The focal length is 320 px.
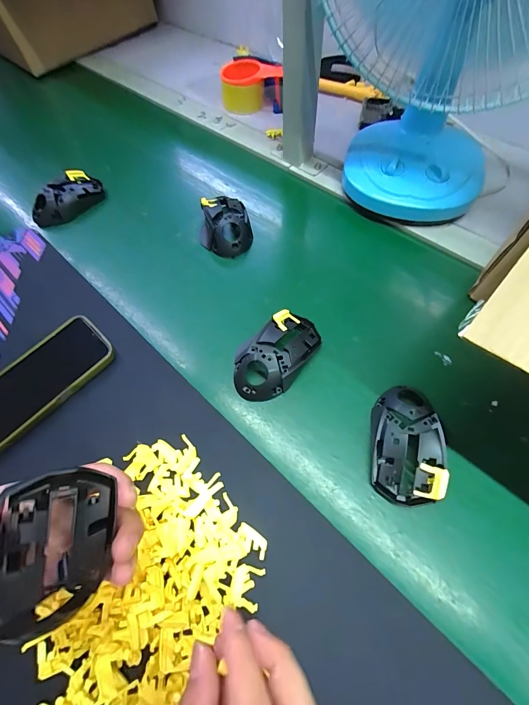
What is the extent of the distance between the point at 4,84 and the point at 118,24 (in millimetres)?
582

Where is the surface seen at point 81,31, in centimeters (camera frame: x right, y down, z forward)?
(-33.6, -58.8, 57.9)

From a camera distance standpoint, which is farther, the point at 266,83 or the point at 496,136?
the point at 266,83

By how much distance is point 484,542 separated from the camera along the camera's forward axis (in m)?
0.289

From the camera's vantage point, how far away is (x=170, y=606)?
242 mm

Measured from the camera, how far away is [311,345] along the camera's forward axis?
1.179 ft

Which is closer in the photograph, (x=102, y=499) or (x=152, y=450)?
(x=102, y=499)

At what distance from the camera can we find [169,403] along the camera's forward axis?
33.7 centimetres

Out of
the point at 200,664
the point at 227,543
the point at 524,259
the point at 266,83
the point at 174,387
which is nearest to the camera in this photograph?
the point at 200,664

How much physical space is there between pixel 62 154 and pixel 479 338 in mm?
1178

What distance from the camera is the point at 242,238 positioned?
1.433 ft

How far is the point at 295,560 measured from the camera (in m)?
0.281

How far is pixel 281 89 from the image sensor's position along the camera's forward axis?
0.548 m

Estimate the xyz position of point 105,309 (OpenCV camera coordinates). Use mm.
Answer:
(-203, -55, 403)

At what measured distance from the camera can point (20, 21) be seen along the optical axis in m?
0.629

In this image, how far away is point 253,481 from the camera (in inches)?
12.02

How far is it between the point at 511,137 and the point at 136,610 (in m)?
0.706

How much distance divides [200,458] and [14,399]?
0.223 metres

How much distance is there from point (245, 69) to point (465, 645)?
831mm

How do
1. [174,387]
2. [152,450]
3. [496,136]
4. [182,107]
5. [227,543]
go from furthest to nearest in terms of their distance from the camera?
[182,107], [496,136], [174,387], [152,450], [227,543]

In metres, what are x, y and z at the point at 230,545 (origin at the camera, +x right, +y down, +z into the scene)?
(-0.029, 0.163, 0.266)

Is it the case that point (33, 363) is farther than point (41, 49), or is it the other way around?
point (41, 49)

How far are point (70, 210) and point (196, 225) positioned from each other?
0.654 ft
